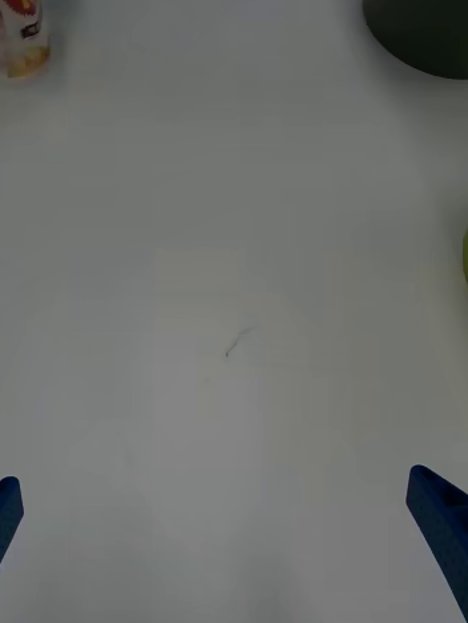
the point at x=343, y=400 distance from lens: 35 cm
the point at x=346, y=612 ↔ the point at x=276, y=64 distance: 44 cm
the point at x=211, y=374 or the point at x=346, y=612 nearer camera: the point at x=346, y=612
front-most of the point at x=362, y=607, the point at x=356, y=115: the point at x=362, y=607
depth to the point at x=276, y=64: 48 cm
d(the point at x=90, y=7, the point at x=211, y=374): 36 cm
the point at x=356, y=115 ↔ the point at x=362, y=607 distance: 39 cm
